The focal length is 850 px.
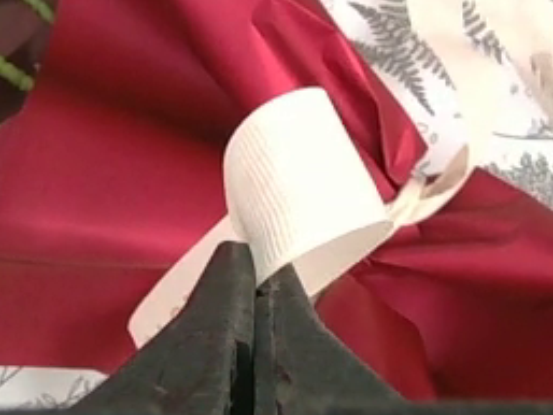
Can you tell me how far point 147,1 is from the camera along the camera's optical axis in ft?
0.98

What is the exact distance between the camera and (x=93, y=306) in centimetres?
25.3

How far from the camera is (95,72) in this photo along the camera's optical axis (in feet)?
0.98

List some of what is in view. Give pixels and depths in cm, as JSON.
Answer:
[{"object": "ribbon", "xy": [310, 181], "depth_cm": 13.1}]

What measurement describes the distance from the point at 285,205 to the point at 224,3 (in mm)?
149

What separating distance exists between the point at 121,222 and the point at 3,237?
1.40 inches

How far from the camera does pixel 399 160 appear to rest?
0.976 ft

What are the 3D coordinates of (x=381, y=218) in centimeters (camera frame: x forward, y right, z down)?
(13.9, 1.7, 0.2)

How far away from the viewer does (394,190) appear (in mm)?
297

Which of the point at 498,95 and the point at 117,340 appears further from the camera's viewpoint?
the point at 498,95

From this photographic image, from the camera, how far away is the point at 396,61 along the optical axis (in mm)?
368

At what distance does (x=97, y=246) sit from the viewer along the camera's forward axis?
0.787 ft

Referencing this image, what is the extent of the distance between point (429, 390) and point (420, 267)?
3.9 centimetres

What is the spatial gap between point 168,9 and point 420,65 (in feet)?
0.42

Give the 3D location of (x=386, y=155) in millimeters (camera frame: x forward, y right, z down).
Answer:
(293, 38, -18)

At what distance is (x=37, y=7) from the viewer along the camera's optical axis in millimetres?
327

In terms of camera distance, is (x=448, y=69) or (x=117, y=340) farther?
(x=448, y=69)
